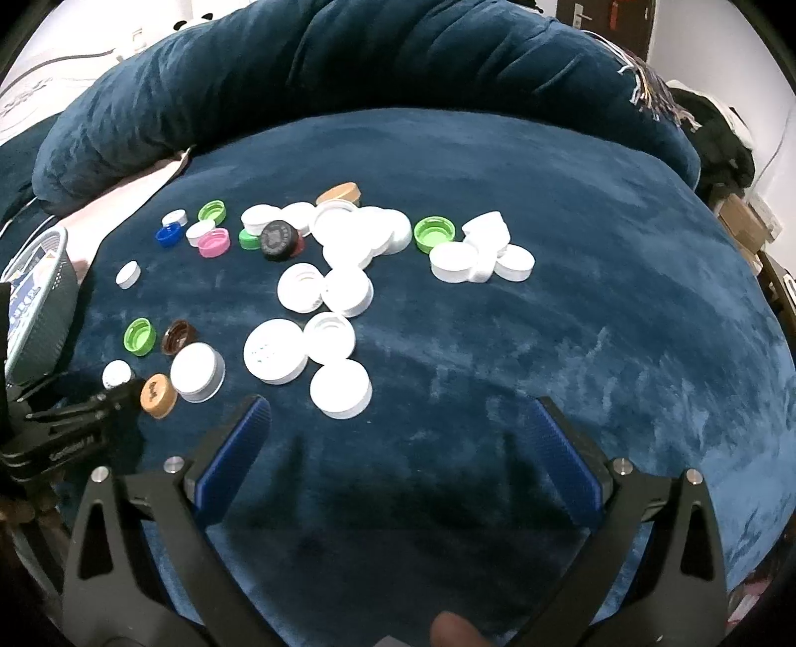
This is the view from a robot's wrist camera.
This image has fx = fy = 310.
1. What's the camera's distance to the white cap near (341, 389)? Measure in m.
Approx. 0.153 m
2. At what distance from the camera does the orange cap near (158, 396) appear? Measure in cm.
Approx. 14.9 cm
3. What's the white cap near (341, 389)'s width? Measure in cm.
Approx. 3.2 cm
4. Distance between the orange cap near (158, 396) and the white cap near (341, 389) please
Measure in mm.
Approx. 124 mm
